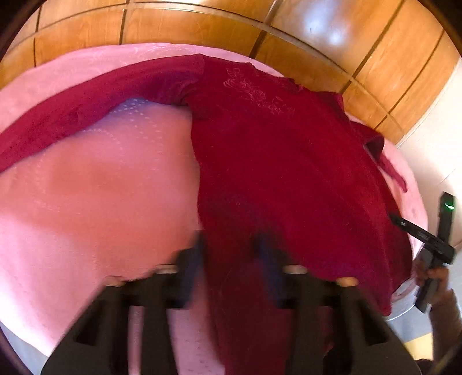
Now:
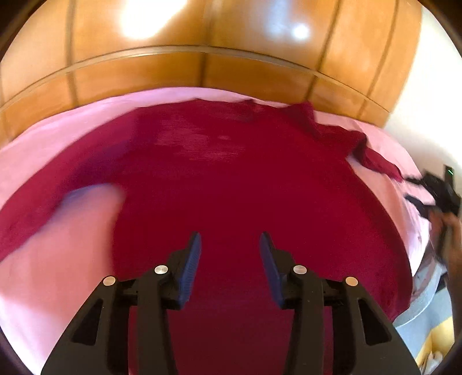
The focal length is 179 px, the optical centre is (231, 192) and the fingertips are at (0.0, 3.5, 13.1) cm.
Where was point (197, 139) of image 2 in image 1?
[257, 93]
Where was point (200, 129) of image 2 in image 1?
[258, 86]
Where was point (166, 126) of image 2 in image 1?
[230, 74]
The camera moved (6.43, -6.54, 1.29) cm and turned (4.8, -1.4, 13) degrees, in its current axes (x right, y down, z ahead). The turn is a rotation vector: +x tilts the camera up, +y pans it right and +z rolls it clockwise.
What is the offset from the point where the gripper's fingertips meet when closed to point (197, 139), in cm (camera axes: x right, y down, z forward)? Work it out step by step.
Match in image 1: (257, 93)
Lens distortion: significant, but it mostly cancels in the depth
With the camera's turn undone = (257, 93) rotated by (-4.8, 1.4, -13) degrees = (240, 108)
Disparity in x = 240 - 197 = 43 px
Pixels from centre = 240 - 231 = 9 px
Depth = (focal length · move right - pixels from centre · move ahead) / disparity = (179 · 6.43 - 9 · 1.29) / 43 = (1150.97 - 11.61) / 43 = 1139.36 / 43 = 26.5 cm
Right of the camera ≈ -5.2 cm
Down from the camera ≈ -8.2 cm
From the fingertips = (right, down, depth) - fingertips = (-5.2, -8.2, 26.5) - (0.0, 3.5, 13.1) = (-5.2, -11.7, 13.4) cm
Between the fingers? no
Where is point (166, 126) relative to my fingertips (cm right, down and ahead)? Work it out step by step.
Match in image 1: (230, 74)
Lens distortion: significant, but it mostly cancels in the depth
With the camera's turn undone = (230, 74) rotated by (-4.8, 1.4, -13) degrees = (211, 97)
Disparity in x = 211 - 166 = 45 px
Pixels from centre = 211 - 231 = -20 px
Depth = (focal length · move right - pixels from centre · move ahead) / disparity = (179 · 6.43 - (-20) · 1.29) / 45 = (1150.97 - (-25.8)) / 45 = 1176.77 / 45 = 26.2 cm
Right of the camera ≈ -10.4 cm
Down from the camera ≈ -10.7 cm
From the fingertips = (right, down, depth) - fingertips = (-10.4, -10.7, 26.2) - (0.0, 3.5, 13.1) = (-10.4, -14.2, 13.1) cm
Between the fingers? no
